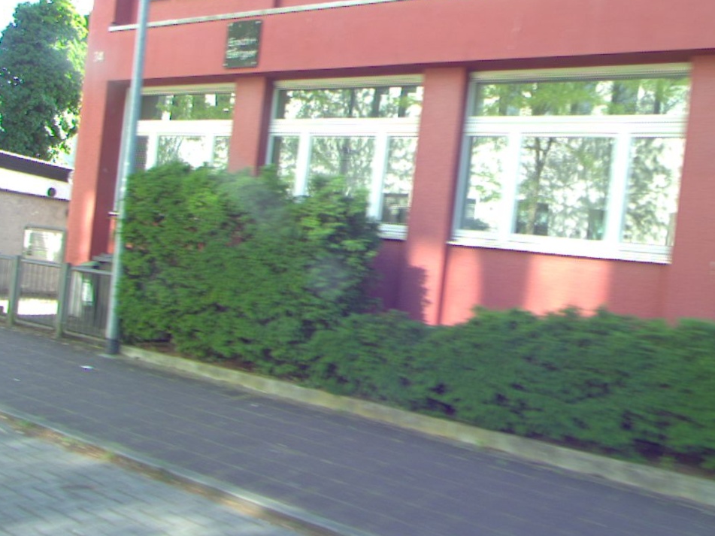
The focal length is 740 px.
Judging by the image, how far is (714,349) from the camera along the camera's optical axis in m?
5.32

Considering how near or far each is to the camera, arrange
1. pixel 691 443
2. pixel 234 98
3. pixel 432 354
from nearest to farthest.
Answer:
pixel 691 443
pixel 432 354
pixel 234 98

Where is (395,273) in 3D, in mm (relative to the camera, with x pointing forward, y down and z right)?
(8866, 58, 463)

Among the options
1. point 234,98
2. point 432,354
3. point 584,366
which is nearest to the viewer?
point 584,366

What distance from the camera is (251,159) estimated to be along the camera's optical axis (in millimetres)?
10190

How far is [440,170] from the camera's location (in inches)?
333

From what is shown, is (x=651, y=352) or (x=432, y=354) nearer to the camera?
(x=651, y=352)

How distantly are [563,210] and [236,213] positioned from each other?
5486mm

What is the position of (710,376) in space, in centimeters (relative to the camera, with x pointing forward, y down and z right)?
(517, 75, 255)

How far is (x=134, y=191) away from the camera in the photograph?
8670 mm

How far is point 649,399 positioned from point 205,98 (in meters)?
8.57

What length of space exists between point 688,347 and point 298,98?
7.30 meters

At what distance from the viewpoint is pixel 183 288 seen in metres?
8.30

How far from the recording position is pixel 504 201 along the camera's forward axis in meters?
8.19

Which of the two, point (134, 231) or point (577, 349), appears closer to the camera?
point (577, 349)

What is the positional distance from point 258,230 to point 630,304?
380 cm

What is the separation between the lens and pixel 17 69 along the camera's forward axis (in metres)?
28.0

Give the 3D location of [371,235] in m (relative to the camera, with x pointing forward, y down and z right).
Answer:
(7.91, -0.33, 0.16)

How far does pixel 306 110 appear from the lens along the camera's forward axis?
471 inches

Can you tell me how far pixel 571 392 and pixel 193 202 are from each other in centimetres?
445

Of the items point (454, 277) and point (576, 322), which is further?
point (454, 277)

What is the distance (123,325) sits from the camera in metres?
8.83

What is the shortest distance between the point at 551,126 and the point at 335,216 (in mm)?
2578
